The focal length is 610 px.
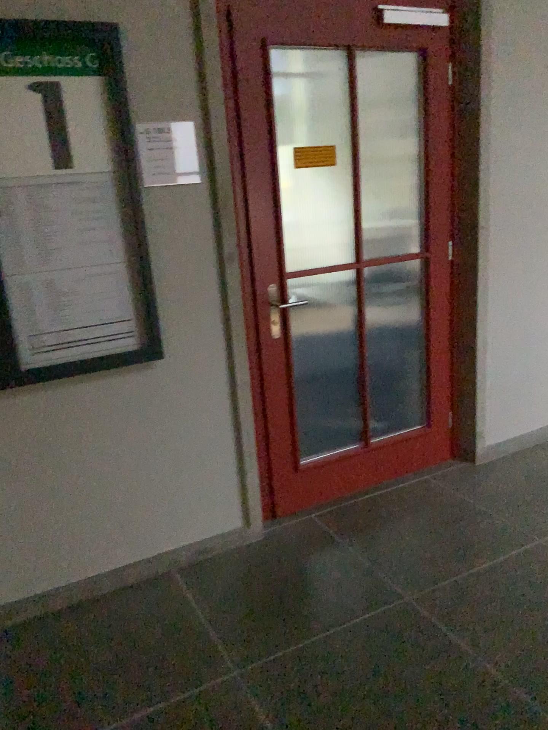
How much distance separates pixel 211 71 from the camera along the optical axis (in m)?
2.19

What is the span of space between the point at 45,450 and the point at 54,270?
0.65 metres

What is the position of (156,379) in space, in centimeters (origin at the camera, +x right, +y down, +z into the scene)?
(-44, 9, 232)

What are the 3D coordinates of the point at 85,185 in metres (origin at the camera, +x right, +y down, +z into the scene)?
(-0.63, -0.58, 2.05)

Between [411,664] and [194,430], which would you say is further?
[194,430]

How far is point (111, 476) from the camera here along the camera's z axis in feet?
7.58

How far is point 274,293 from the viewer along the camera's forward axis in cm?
256

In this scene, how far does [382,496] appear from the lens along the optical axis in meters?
2.90

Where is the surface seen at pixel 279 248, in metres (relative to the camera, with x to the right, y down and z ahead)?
(0.03, -0.46, 2.54)

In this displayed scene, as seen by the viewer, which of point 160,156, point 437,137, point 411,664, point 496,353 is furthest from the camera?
point 496,353

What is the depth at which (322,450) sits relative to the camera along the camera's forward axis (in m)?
2.88

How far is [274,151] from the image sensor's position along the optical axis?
2.43 m

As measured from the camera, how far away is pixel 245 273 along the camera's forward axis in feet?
7.84

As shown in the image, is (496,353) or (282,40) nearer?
(282,40)

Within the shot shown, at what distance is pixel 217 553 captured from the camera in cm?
251

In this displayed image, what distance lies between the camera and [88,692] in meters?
1.86

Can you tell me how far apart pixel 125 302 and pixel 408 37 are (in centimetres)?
165

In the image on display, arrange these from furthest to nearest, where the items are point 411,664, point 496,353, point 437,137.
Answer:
point 496,353, point 437,137, point 411,664

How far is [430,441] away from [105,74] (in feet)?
7.34

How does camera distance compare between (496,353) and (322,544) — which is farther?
(496,353)

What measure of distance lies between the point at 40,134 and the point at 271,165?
87 centimetres

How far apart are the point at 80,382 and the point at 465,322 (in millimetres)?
1882

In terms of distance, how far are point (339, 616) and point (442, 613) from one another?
353 millimetres
